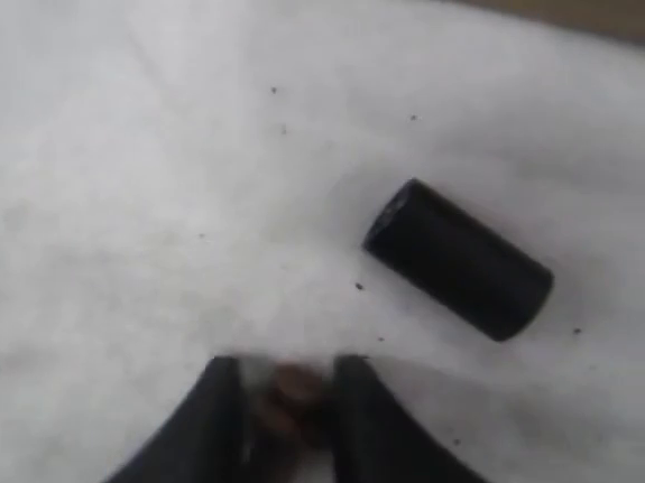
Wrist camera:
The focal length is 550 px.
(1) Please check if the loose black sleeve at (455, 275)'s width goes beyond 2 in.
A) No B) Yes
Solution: A) No
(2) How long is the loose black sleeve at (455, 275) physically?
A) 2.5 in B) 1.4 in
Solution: B) 1.4 in
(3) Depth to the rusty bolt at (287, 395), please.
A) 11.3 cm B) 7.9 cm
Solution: A) 11.3 cm
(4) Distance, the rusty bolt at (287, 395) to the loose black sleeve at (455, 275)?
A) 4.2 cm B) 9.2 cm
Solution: A) 4.2 cm
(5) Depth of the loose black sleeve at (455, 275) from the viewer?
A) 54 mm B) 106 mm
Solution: B) 106 mm
